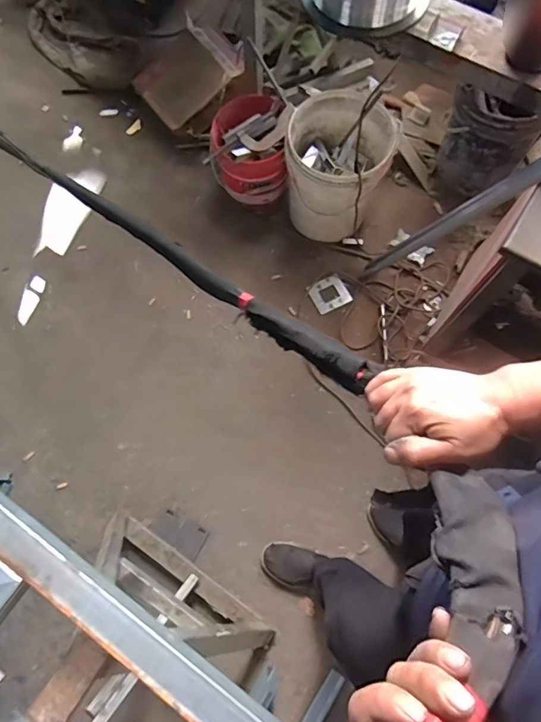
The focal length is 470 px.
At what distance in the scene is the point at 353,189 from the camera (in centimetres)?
131.0

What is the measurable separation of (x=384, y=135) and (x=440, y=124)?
438 mm

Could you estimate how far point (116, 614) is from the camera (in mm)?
534

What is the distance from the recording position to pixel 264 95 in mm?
1497

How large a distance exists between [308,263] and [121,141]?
84.0 centimetres

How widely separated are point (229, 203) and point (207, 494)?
96.7 centimetres

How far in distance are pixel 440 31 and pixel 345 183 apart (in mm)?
430

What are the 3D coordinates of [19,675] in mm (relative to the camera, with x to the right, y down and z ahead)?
(-642, 805, 1211)

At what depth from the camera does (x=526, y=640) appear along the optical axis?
294 millimetres

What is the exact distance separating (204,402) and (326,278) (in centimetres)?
57.3

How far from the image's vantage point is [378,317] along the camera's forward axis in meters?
1.519

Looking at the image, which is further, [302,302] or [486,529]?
[302,302]

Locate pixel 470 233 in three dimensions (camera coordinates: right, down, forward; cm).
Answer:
(67.0, -42.7, 158.2)

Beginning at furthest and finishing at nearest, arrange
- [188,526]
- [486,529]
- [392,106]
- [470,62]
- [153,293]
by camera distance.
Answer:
[392,106] → [153,293] → [188,526] → [470,62] → [486,529]

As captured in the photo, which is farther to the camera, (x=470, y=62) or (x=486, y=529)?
(x=470, y=62)

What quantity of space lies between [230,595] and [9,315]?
110.0 centimetres

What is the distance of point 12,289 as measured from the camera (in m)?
1.555

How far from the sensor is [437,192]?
5.614 feet

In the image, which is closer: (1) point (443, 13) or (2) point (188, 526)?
(1) point (443, 13)

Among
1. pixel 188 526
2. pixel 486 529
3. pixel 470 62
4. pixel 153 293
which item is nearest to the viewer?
pixel 486 529

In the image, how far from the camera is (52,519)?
1.349 meters

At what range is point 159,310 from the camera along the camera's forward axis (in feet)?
4.962

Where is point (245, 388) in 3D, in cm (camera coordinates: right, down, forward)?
(-7.5, 8.2, 143.0)
